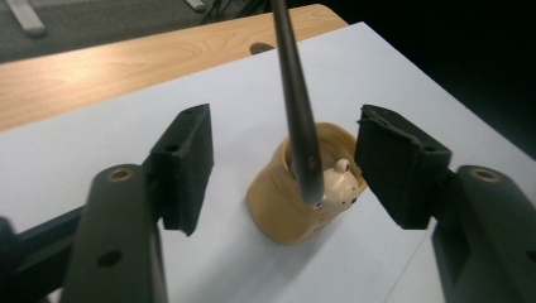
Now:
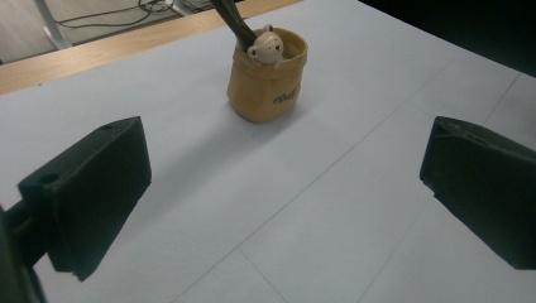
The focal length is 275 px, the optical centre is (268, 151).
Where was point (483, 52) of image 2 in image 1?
[501, 129]
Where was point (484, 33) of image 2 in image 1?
[507, 110]
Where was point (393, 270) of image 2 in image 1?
out of view
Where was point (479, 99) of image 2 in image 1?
hidden
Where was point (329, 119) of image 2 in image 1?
[365, 235]
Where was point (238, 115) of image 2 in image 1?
[257, 226]
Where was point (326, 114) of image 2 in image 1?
[362, 226]
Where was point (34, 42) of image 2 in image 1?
out of view
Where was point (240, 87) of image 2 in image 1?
[273, 209]
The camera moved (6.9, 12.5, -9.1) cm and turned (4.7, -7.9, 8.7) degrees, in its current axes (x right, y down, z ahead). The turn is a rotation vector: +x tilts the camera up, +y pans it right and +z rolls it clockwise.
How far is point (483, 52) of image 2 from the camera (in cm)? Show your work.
Same point in image 1: (501, 129)
Lens distortion: small
Without the rotation = (501, 129) rotated by (-4.7, 7.9, -8.7) degrees = (567, 107)
Shift in x = 567 - 483 = 84 px
Pixels from centre = 567 - 268 = 299 px
Depth = (focal length * move right - pixels from centre * move ahead) / shift = (275 * 6.9 - 299 * (-9.1)) / 84 = (1897.5 - (-2720.9)) / 84 = 4618.4 / 84 = 55.0 cm
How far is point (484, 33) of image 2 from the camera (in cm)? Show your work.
Same point in image 1: (507, 110)
Lens distortion: small
Without the rotation = (507, 110) rotated by (-4.7, 7.9, -8.7) degrees = (569, 85)
Shift in x = 569 - 484 = 85 px
Pixels from centre = 569 - 268 = 301 px
Depth = (focal length * move right - pixels from centre * move ahead) / shift = (275 * 6.9 - 301 * (-9.1)) / 85 = (1897.5 - (-2739.1)) / 85 = 4636.6 / 85 = 54.5 cm
